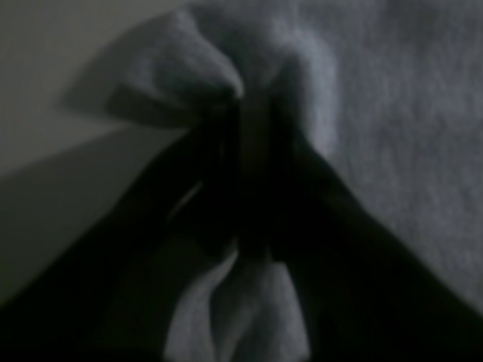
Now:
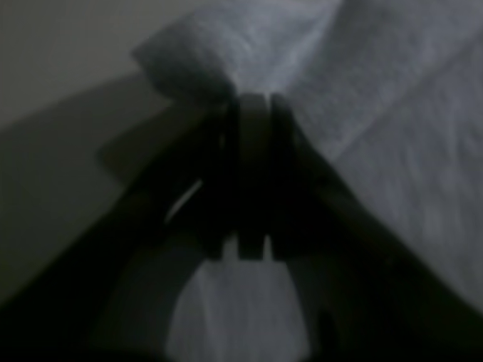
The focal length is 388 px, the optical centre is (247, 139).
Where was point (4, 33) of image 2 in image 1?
[11, 73]
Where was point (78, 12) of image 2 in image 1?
[109, 54]
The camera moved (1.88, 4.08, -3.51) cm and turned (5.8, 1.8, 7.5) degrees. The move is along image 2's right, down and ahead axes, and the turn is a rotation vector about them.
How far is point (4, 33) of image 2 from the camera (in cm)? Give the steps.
Same point in image 1: (11, 73)
Lens distortion: small
Corrected for the turn = (11, 73) rotated by (-5.8, -1.8, -7.5) degrees = (-8, 144)
Parallax in y = 144 - 33 = 111 px
Pixels from centre = 144 - 139 = 5 px
Depth = (focal length * move down - pixels from centre * move ahead) / parallax = (388 * 4.08 - 5 * (-3.51)) / 111 = (1583.04 - (-17.55)) / 111 = 1600.59 / 111 = 14.4 cm
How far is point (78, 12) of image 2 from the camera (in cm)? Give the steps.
Same point in image 1: (109, 54)
Lens distortion: small
Corrected for the turn = (109, 54) rotated by (-5.8, -1.8, -7.5) degrees = (90, 113)
Parallax in y = 113 - 12 = 101 px
Pixels from centre = 113 - 139 = -26 px
Depth = (focal length * move down - pixels from centre * move ahead) / parallax = (388 * 4.08 - (-26) * (-3.51)) / 101 = (1583.04 - 91.26) / 101 = 1491.78 / 101 = 14.8 cm
